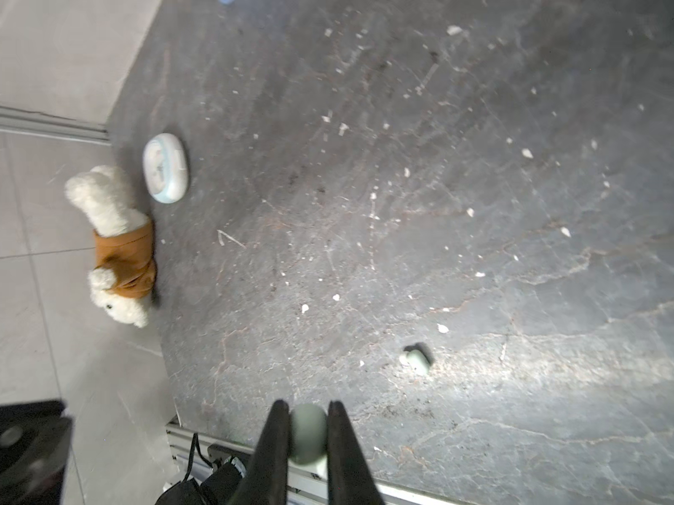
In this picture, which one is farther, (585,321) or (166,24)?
(166,24)

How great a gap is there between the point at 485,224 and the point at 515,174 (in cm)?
3.8

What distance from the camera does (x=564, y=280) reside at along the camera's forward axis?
21.4cm

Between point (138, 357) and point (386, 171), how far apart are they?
0.730m

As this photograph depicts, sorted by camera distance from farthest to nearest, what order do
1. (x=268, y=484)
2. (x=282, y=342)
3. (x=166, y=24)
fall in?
1. (x=166, y=24)
2. (x=282, y=342)
3. (x=268, y=484)

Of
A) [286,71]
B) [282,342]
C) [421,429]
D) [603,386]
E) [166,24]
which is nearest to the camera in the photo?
[603,386]

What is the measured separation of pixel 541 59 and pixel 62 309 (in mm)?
849

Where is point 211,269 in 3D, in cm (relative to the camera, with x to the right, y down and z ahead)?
(-21.4, 2.8, 45.9)

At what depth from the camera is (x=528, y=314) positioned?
22.8 cm

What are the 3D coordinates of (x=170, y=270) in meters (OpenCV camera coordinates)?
(-0.342, 0.034, 0.545)

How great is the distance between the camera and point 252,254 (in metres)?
0.395

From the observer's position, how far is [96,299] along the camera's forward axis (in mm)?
527

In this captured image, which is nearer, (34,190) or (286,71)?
(286,71)

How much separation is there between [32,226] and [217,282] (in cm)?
48.4

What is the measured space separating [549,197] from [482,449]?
201mm

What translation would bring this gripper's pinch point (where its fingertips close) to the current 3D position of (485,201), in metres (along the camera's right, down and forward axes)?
(0.124, -0.088, 0.139)

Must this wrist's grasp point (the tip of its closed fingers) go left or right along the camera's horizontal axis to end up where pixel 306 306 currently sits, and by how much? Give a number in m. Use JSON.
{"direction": "left", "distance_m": 0.029}

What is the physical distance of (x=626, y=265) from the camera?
7.76 inches

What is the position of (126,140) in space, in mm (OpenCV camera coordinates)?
(-475, -237, 590)

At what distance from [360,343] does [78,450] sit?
2.194 feet

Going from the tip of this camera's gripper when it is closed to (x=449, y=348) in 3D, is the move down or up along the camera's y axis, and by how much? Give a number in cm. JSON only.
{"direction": "down", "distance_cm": 2.9}

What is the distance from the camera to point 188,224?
0.482m

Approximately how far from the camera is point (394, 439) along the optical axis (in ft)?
1.000

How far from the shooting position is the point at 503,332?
9.36 inches

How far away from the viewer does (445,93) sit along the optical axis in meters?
0.238

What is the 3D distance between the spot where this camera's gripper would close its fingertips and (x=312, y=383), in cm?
28.8

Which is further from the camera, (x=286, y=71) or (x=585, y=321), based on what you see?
(x=286, y=71)
